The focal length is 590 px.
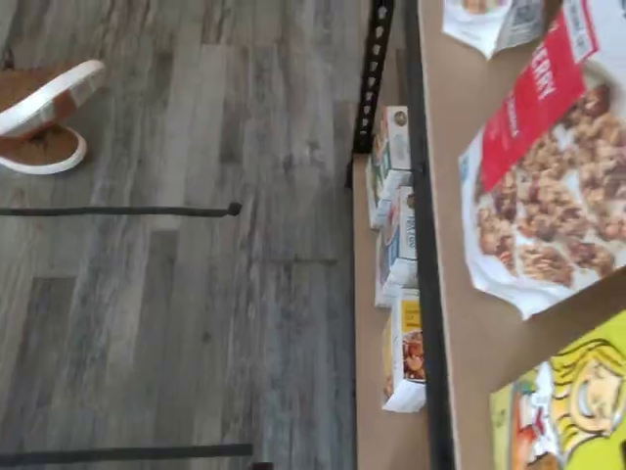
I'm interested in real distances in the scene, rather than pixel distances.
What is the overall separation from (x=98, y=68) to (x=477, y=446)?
3.523ft

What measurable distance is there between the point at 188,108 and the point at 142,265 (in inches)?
15.79

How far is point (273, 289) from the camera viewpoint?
114.3 centimetres

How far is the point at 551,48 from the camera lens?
29.0 centimetres

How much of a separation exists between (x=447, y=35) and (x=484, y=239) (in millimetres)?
197

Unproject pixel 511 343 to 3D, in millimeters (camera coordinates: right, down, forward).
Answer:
(110, 56, 343)

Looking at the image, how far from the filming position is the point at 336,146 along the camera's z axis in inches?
51.47

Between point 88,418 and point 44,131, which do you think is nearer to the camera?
point 88,418

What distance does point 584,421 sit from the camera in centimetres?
22.7

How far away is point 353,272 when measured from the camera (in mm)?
1169

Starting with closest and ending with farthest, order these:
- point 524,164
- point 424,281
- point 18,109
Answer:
point 524,164 < point 424,281 < point 18,109

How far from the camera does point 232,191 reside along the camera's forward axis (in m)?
1.244

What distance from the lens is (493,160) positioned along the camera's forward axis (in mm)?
330

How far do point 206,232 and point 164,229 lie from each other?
0.282 ft

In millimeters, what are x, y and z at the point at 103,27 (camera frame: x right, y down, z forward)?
(-537, -535, 1462)

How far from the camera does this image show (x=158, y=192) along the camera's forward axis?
1.241 meters

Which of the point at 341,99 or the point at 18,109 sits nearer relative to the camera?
the point at 18,109

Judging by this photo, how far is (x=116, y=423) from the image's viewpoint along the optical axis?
1021 mm

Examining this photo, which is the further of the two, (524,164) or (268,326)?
(268,326)

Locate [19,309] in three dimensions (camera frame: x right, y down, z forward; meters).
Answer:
(-0.567, 0.120, 1.114)

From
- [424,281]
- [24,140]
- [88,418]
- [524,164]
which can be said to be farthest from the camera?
[24,140]

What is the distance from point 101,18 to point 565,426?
1.537 meters

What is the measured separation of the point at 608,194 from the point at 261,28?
53.23 inches
